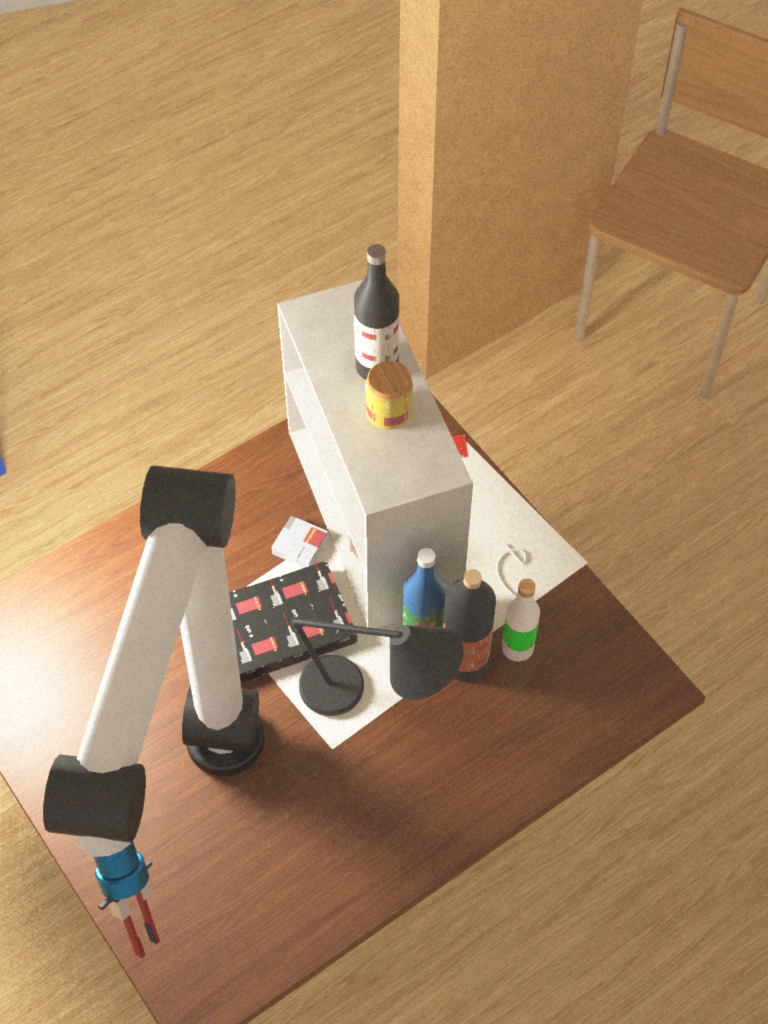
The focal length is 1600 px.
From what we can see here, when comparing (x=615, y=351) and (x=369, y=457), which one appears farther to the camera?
(x=615, y=351)

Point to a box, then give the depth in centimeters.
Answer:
[300, 542], 307.2 centimeters

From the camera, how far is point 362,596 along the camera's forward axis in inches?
119.41

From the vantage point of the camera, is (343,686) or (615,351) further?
(615,351)

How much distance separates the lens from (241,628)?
2.964 meters

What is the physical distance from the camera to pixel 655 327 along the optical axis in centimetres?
445.1

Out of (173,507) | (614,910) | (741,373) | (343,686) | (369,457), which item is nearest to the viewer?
(173,507)

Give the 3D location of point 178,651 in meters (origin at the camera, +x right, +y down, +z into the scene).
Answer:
(-0.382, 0.260, 2.979)

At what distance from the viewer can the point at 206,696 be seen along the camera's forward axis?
8.734 feet

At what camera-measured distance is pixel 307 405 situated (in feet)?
9.918

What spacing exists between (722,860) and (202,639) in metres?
1.647

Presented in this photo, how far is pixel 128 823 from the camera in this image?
216.6 centimetres

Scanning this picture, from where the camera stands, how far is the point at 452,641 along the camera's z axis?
2713 mm

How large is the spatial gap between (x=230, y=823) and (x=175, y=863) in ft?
0.382

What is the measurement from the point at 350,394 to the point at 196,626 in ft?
1.778

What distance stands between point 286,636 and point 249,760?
0.251 meters

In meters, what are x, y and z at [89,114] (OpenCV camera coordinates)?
(-0.900, -1.214, 4.892)

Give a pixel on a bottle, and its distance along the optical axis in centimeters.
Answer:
(376, 315), 264.5 centimeters

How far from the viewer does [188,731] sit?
108.61 inches
